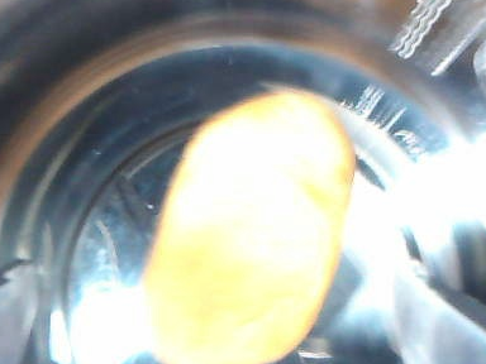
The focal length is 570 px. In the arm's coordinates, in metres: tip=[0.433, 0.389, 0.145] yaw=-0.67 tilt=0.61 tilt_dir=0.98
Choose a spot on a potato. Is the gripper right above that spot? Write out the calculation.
Potato: pixel (247, 236)
Spot straight below the gripper: (224, 275)
Gap right in the picture ~ 0.006 m
Gap up in the picture ~ 0.010 m
Picture right, in the arm's axes = (cos(yaw), sin(yaw)) = (cos(-0.67), sin(-0.67)) = (0.784, -0.621)
Picture up, in the arm's axes = (-sin(yaw), cos(yaw)) = (0.621, 0.784)
Move = gap right * picture right + gap up * picture up = 0.006 * (0.784, -0.621) + 0.010 * (0.621, 0.784) = (0.011, 0.004) m
New position = tip + move = (0.433, 0.389) + (0.011, 0.004) = (0.444, 0.393) m
Distance to move = sqrt(0.011**2 + 0.004**2) = 0.012 m
Lined up (within 0.02 m)? 0.012 < 0.02, so yes
